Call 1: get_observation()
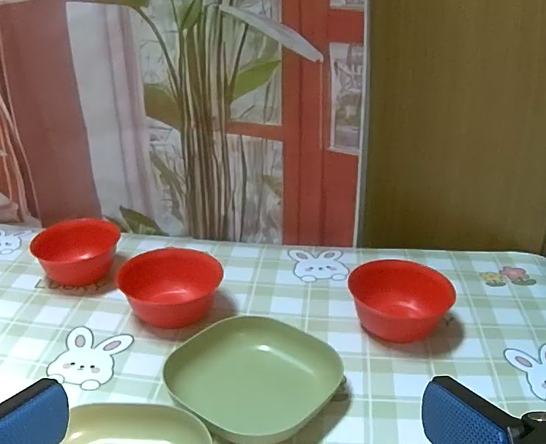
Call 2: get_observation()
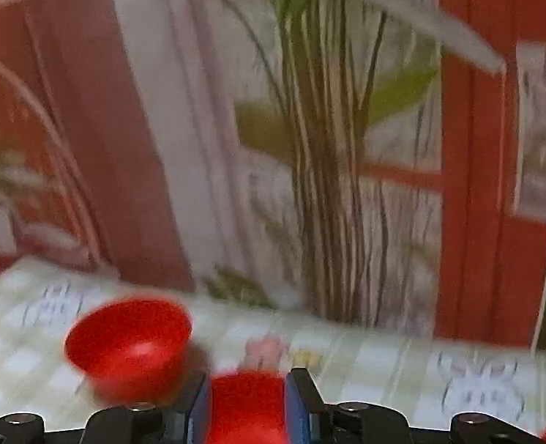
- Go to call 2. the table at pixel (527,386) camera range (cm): 44
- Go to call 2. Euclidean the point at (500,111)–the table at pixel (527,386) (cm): 24
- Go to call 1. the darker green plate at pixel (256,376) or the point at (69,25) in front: darker green plate at pixel (256,376)
